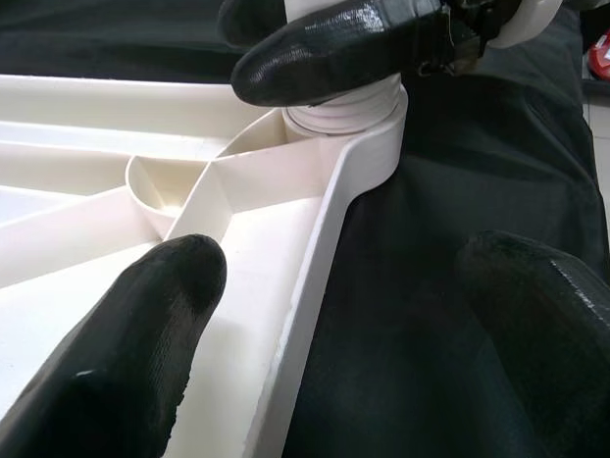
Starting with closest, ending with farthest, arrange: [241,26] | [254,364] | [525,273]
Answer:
[525,273]
[254,364]
[241,26]

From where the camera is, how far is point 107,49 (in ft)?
0.90

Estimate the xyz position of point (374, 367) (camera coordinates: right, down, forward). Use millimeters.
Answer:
(23, 46, 134)

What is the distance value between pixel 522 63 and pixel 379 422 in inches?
7.86

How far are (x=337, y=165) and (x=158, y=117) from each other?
0.362 feet

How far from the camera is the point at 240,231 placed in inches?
6.63

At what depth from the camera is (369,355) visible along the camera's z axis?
0.14m

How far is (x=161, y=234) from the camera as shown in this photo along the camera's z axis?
0.531 feet

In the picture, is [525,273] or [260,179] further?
[260,179]

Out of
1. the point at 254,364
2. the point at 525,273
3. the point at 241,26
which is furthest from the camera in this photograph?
the point at 241,26

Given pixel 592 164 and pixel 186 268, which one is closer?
pixel 186 268

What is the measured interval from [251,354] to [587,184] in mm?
155

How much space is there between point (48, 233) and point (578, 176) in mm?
222

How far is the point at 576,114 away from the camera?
0.19 m

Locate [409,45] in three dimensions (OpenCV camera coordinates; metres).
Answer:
(0.032, -0.056, 0.123)

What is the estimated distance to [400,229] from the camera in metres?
0.17

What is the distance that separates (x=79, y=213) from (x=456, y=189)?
15.5 cm

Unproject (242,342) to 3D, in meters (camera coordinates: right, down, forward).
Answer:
(-0.021, 0.038, 0.134)

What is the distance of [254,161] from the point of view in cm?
15.9

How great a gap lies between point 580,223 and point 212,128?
0.17m

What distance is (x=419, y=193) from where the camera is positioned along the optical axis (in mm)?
176

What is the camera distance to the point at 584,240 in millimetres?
151

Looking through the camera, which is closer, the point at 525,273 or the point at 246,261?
the point at 525,273
